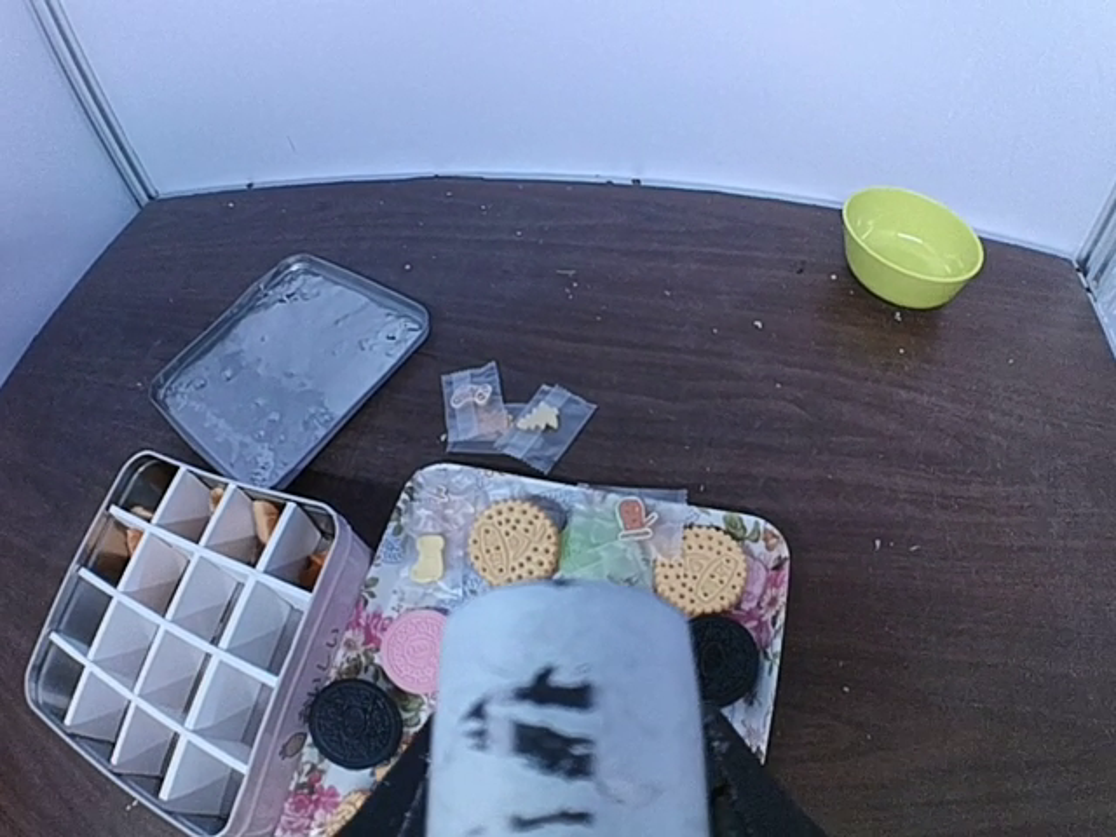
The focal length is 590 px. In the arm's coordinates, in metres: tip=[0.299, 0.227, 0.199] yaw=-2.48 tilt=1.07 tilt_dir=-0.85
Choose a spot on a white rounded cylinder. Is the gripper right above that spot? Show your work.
White rounded cylinder: at (567, 715)
Spot straight below the gripper: (575, 730)
Offset right in the image ≈ 0.002 m
Offset up in the image ≈ -0.002 m
Image right, in the arm's axes = (cos(yaw), sin(yaw)) = (cos(-2.48), sin(-2.48)) = (-0.789, -0.614)
Image up, in the arm's axes = (-sin(yaw), cos(yaw)) = (0.614, -0.789)
Move = offset right * image right + offset up * image up = 0.002 * (-0.789, -0.614) + (-0.002) * (0.614, -0.789) = (-0.003, 0.000) m
Goal = tip + move = (0.299, 0.227) + (-0.003, 0.000) = (0.296, 0.227) m
Length of the move = sqrt((-0.003)^2 + 0.000^2) = 0.003 m
Lined up (within 0.02 m)? 0.003 < 0.02, so yes
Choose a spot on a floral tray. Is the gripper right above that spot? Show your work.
Floral tray: at (443, 497)
Spot straight below the gripper: (575, 730)
Offset right in the image ≈ -0.089 m
Offset up in the image ≈ 0.146 m
Image right, in the arm's axes = (cos(yaw), sin(yaw)) = (cos(-2.48), sin(-2.48)) = (-0.789, -0.614)
Image up, in the arm's axes = (-sin(yaw), cos(yaw)) = (0.614, -0.789)
Move = offset right * image right + offset up * image up = -0.089 * (-0.789, -0.614) + 0.146 * (0.614, -0.789) = (0.160, -0.061) m
Goal = tip + move = (0.299, 0.227) + (0.160, -0.061) = (0.459, 0.166) m
Length of the move = sqrt(0.160^2 + (-0.061)^2) = 0.171 m
Lined up (within 0.02 m)? 0.171 >= 0.02, so no
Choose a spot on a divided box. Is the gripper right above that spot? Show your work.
Divided box: at (183, 649)
Spot straight below the gripper: (575, 730)
Offset right in the image ≈ -0.225 m
Offset up in the image ≈ 0.042 m
Image right, in the arm's axes = (cos(yaw), sin(yaw)) = (cos(-2.48), sin(-2.48)) = (-0.789, -0.614)
Image up, in the arm's axes = (-sin(yaw), cos(yaw)) = (0.614, -0.789)
Move = offset right * image right + offset up * image up = -0.225 * (-0.789, -0.614) + 0.042 * (0.614, -0.789) = (0.203, 0.105) m
Goal = tip + move = (0.299, 0.227) + (0.203, 0.105) = (0.502, 0.332) m
Length of the move = sqrt(0.203^2 + 0.105^2) = 0.229 m
Lined up (within 0.02 m)? 0.229 >= 0.02, so no
